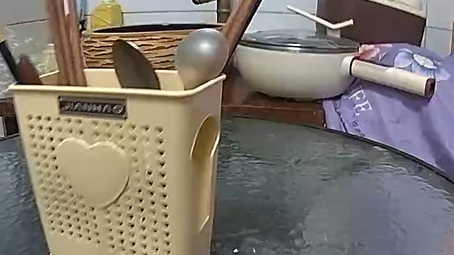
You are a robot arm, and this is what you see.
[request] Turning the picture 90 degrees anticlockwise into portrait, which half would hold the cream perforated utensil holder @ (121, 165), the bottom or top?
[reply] Bottom.
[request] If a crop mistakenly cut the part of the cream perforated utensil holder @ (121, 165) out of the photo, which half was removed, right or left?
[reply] Left.
